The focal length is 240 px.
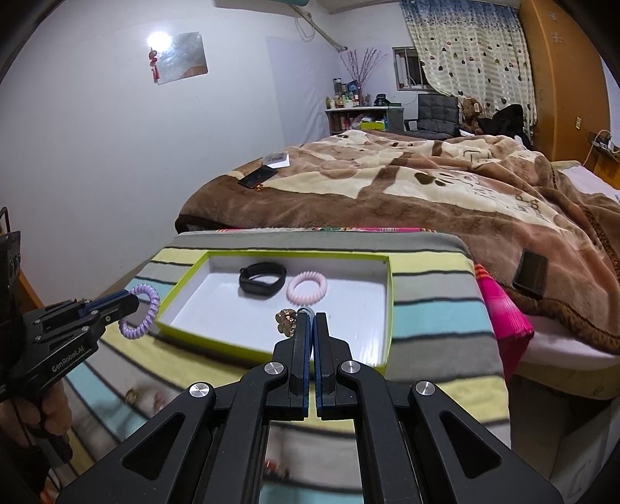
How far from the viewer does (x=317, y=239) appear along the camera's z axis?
39.0 cm

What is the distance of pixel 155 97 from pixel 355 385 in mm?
1726

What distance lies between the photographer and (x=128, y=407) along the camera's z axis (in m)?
0.177

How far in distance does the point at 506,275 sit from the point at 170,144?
5.722 ft

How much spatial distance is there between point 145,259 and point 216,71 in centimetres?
143.5

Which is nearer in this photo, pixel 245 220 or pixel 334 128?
pixel 245 220

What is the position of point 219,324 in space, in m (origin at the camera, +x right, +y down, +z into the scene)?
(-0.110, 0.079, 0.274)

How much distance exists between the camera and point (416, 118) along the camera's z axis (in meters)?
2.007

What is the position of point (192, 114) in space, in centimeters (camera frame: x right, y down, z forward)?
(-78.5, -98.4, 125.5)

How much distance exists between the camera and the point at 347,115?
7.397 ft

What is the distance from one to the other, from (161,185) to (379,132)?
1.550m

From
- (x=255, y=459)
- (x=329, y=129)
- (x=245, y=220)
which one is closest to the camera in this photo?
(x=255, y=459)

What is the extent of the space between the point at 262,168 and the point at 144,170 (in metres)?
0.874

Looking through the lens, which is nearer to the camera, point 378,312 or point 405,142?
point 378,312

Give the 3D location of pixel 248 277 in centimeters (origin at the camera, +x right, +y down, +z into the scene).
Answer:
(-8.5, 2.4, 32.8)

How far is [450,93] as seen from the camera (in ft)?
5.168

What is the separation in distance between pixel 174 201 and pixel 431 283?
1.600 metres

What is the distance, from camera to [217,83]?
1284 mm

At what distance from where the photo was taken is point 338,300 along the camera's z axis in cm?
27.9

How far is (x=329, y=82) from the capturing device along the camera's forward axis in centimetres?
211.1

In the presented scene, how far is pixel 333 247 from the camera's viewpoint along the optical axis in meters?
0.366

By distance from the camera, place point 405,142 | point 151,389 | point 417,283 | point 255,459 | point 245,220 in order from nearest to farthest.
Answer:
1. point 255,459
2. point 151,389
3. point 417,283
4. point 245,220
5. point 405,142

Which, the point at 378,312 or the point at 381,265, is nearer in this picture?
the point at 378,312
